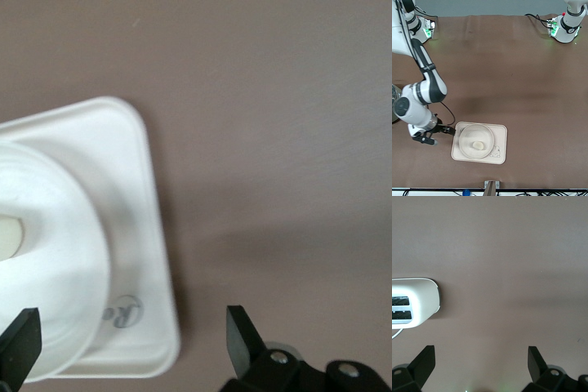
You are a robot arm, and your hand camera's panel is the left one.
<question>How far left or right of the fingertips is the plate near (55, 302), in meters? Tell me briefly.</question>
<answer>Maybe 0.075 meters to the left.</answer>
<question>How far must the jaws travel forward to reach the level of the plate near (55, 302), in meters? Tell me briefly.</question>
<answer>Estimated 0.108 meters.</answer>
